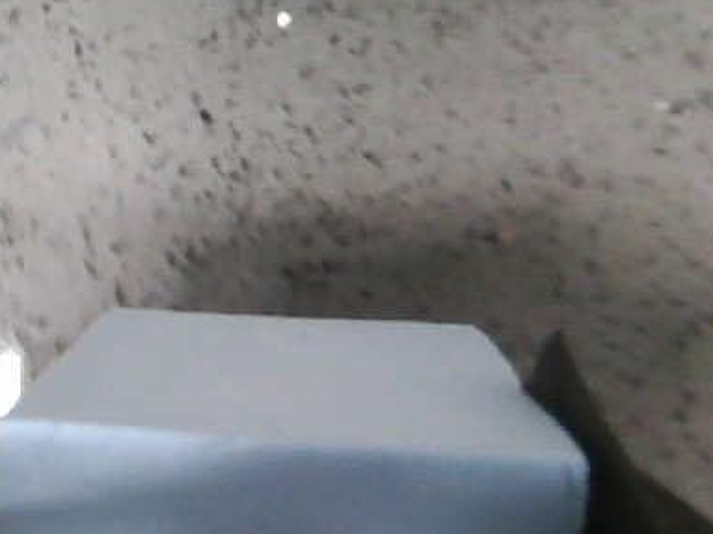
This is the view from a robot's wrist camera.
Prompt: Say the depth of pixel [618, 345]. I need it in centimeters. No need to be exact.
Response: 18 cm

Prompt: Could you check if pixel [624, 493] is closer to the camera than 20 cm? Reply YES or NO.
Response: YES

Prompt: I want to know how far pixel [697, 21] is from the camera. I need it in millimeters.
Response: 178 mm

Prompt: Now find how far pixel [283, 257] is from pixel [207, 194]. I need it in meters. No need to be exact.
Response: 0.02 m

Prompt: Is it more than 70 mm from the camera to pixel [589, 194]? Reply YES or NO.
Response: YES

